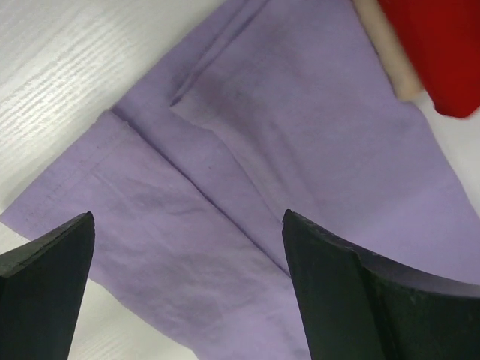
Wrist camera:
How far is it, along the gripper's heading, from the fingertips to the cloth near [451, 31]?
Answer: Approximately 2.7 in.
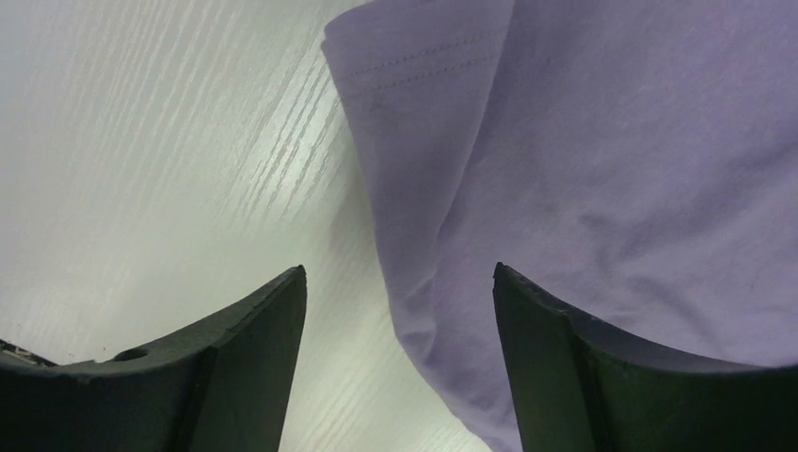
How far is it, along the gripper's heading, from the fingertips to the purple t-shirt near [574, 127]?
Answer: Approximately 1.9 in.
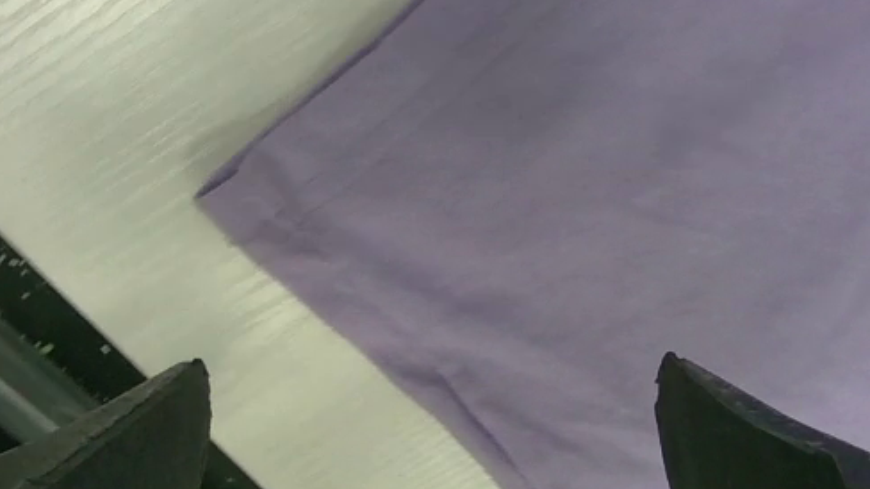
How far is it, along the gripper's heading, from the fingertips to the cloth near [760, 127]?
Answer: Approximately 2.6 in.
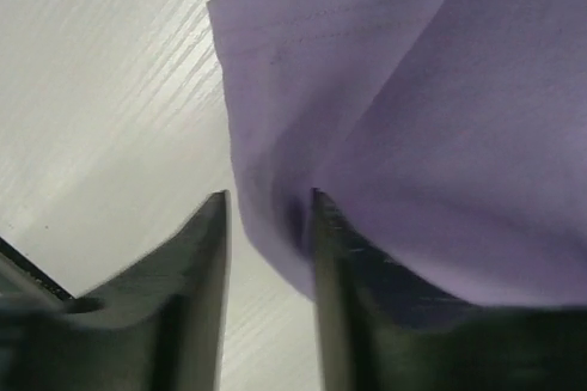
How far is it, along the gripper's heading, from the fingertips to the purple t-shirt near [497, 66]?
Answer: Approximately 1.8 in.
